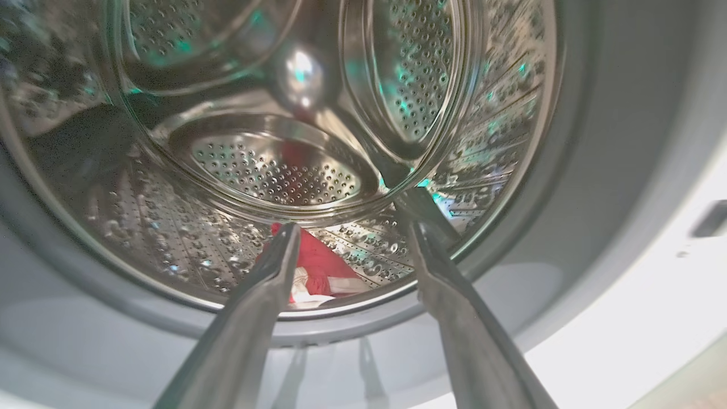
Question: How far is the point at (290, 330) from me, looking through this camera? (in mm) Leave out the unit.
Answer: 238

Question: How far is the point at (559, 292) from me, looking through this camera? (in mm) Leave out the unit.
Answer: 150

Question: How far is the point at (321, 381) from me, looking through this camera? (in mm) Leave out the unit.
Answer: 205

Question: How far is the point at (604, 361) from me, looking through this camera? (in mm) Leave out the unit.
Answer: 187

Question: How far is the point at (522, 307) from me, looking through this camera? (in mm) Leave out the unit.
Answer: 166

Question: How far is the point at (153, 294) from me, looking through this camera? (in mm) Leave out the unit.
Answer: 210

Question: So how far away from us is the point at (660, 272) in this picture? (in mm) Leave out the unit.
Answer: 153

